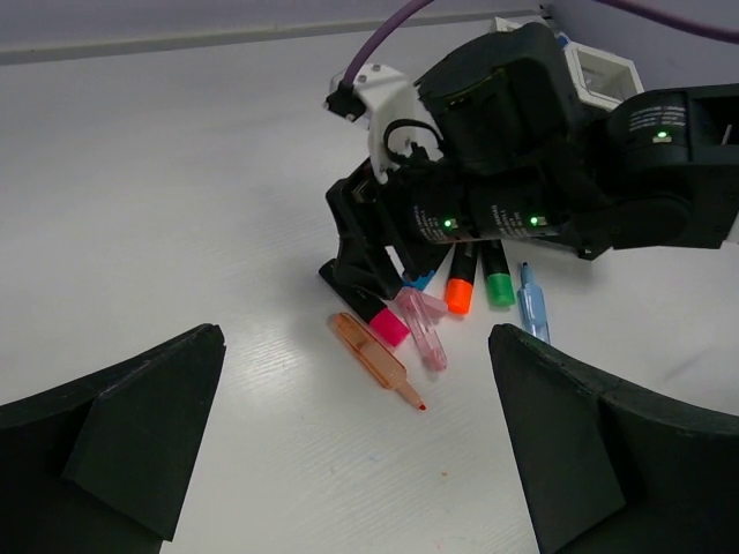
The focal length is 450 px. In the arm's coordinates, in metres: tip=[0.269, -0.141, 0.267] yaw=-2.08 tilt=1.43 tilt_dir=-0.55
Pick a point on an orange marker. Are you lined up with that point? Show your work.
Orange marker: at (383, 366)
Where the gripper would land if it went straight down: (286, 459)
Error right in the image ≈ 0.080 m
Error up in the image ≈ 0.082 m
Image right, in the arm's axes = (cos(yaw), sin(yaw)) = (cos(-2.08), sin(-2.08)) = (-0.487, -0.873)
Image up, in the arm's axes = (-sin(yaw), cos(yaw)) = (0.873, -0.487)
Move = error right × image right + error up × image up = 0.080 × (-0.487, -0.873) + 0.082 × (0.873, -0.487) = (0.033, -0.110) m
New position = tip + move = (0.269, -0.141) + (0.033, -0.110) = (0.302, -0.251) m
Length of the move = √(0.033² + (-0.110)²) = 0.115 m
Lined up (within 0.02 m)? 0.115 ≥ 0.02, so no
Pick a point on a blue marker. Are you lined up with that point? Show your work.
Blue marker: at (529, 293)
Where the gripper would land if it went straight down: (286, 459)
Error right in the image ≈ 0.248 m
Error up in the image ≈ 0.181 m
Image right, in the arm's axes = (cos(yaw), sin(yaw)) = (cos(-2.08), sin(-2.08)) = (-0.487, -0.873)
Image up, in the arm's axes = (-sin(yaw), cos(yaw)) = (0.873, -0.487)
Move = error right × image right + error up × image up = 0.248 × (-0.487, -0.873) + 0.181 × (0.873, -0.487) = (0.037, -0.305) m
New position = tip + move = (0.269, -0.141) + (0.037, -0.305) = (0.306, -0.446) m
Length of the move = √(0.037² + (-0.305)²) = 0.307 m
Lined up (within 0.02 m)? 0.307 ≥ 0.02, so no
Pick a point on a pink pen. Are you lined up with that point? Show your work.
Pink pen: at (409, 299)
Where the gripper would land if it went straight down: (286, 459)
Error right in the image ≈ 0.104 m
Error up in the image ≈ 0.150 m
Image right, in the arm's axes = (cos(yaw), sin(yaw)) = (cos(-2.08), sin(-2.08)) = (-0.487, -0.873)
Image up, in the arm's axes = (-sin(yaw), cos(yaw)) = (0.873, -0.487)
Move = error right × image right + error up × image up = 0.104 × (-0.487, -0.873) + 0.150 × (0.873, -0.487) = (0.080, -0.164) m
New position = tip + move = (0.269, -0.141) + (0.080, -0.164) = (0.349, -0.305) m
Length of the move = √(0.080² + (-0.164)²) = 0.182 m
Lined up (within 0.02 m)? 0.182 ≥ 0.02, so no
